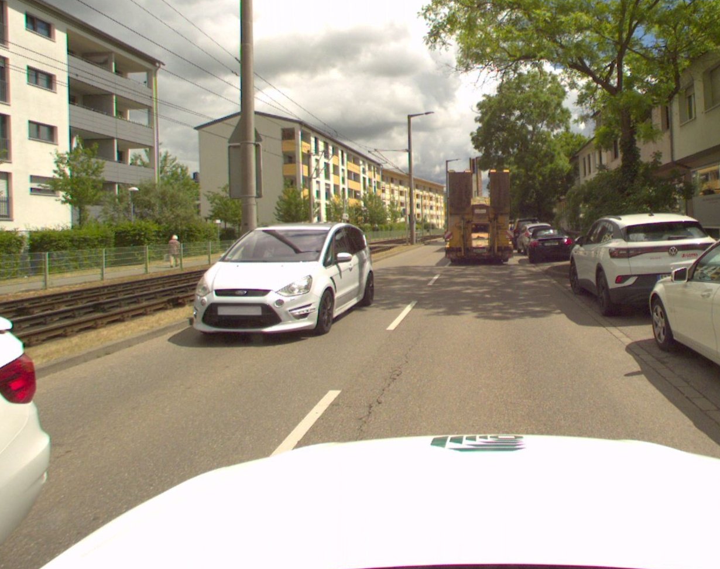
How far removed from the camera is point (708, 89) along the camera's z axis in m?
16.3

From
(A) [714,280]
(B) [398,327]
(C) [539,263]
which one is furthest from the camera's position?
(C) [539,263]

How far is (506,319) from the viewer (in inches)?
352

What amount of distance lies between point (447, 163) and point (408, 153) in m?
30.1

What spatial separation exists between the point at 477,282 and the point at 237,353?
8320 mm

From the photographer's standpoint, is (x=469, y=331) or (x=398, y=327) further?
(x=398, y=327)

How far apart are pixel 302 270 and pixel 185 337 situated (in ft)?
6.06

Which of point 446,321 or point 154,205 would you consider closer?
point 446,321

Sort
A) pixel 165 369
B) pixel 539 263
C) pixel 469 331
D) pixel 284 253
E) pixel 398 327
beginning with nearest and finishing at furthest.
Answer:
pixel 165 369 → pixel 469 331 → pixel 398 327 → pixel 284 253 → pixel 539 263

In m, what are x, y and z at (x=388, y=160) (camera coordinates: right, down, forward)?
(2.36, -9.23, 42.31)

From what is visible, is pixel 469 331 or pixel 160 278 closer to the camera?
pixel 469 331

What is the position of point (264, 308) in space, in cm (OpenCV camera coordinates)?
(-117, 28, 791)

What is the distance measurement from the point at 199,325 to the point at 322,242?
8.40 feet

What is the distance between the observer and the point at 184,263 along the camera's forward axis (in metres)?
26.6

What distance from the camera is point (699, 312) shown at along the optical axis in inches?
191

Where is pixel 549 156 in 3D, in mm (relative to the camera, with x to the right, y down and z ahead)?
(14715, -9643, 41295)

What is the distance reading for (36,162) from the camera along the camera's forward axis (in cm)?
3185

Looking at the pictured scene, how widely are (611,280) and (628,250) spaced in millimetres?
539

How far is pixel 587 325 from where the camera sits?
315 inches

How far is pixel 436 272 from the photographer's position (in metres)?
17.8

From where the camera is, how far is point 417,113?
40.8 metres

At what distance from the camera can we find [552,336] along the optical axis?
743cm

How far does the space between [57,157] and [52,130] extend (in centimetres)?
141
